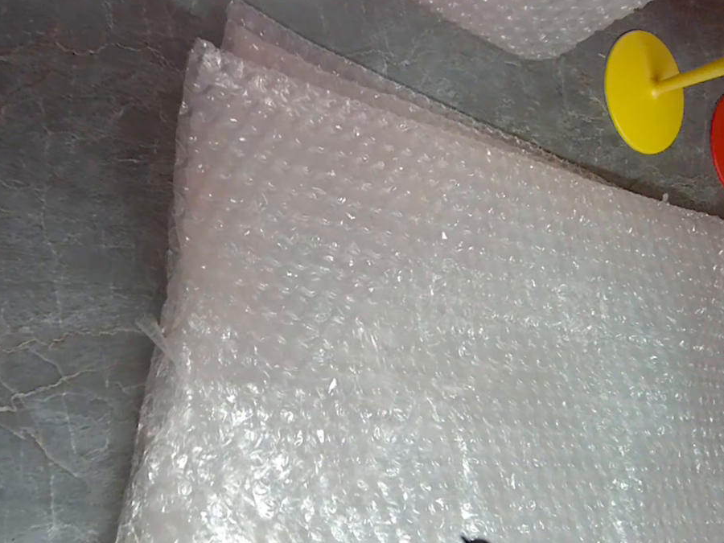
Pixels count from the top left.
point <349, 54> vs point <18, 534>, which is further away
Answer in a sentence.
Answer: Measured from the camera, the farther of point <349, 54> and point <18, 534> is point <349, 54>.
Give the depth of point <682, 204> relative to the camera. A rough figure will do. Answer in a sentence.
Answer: The depth of point <682, 204> is 0.41 m.
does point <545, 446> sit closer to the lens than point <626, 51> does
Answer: Yes.
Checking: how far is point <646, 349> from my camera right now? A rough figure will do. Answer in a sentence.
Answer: The distance from the camera to point <646, 349> comes out to 0.34 m.
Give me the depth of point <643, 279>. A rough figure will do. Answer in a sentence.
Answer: The distance from the camera to point <643, 279> comes out to 0.34 m.
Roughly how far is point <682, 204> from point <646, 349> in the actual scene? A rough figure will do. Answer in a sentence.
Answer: The distance from point <682, 204> to point <646, 349> is 0.12 m.
